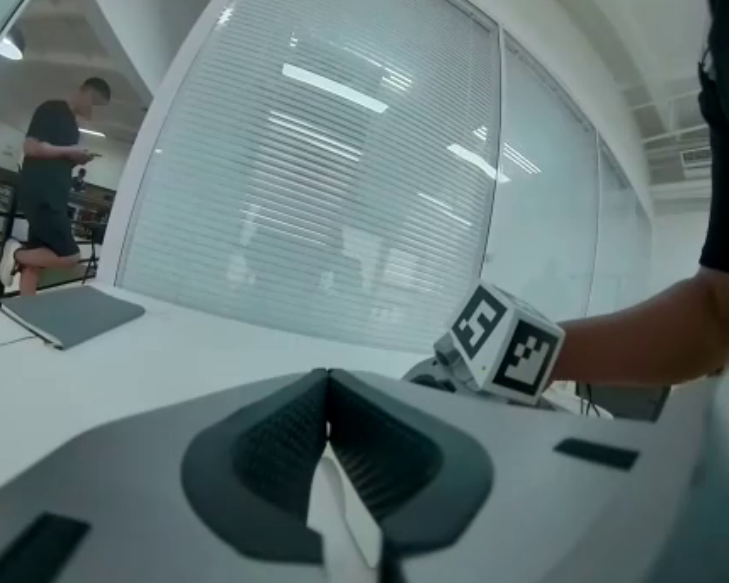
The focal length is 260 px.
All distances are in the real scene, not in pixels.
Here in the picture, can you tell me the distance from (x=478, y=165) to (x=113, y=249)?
3.762ft

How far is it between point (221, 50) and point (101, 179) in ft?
14.655

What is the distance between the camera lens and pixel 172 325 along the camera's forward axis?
420 mm

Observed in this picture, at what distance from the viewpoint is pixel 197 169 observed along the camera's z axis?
49.6 centimetres

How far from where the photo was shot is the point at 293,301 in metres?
0.660

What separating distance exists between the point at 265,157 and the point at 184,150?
0.213 meters

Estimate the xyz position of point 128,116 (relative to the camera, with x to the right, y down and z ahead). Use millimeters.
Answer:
(-3424, -2454, 2206)

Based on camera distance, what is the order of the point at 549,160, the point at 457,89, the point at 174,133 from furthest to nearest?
the point at 549,160 → the point at 457,89 → the point at 174,133

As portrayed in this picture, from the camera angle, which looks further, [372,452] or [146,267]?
[146,267]

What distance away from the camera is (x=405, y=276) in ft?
2.541

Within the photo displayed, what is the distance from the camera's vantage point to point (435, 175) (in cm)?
75.8

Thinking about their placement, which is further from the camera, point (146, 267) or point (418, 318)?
point (418, 318)

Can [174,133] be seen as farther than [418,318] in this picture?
No

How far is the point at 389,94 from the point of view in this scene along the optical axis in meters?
0.649

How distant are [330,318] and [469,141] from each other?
0.762 metres

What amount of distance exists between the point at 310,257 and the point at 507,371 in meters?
0.547

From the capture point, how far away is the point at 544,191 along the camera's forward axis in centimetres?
101.2

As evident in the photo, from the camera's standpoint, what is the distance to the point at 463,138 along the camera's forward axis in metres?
0.780

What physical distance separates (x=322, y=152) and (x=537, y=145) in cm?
102.3

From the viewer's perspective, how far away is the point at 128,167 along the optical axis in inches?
16.18

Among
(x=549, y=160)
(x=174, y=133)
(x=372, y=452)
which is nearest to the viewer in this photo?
(x=372, y=452)

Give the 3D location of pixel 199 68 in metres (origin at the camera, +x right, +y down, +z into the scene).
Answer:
(-0.422, -0.578, 0.425)

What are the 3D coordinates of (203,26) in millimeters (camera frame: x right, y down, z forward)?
(-426, -722, 381)
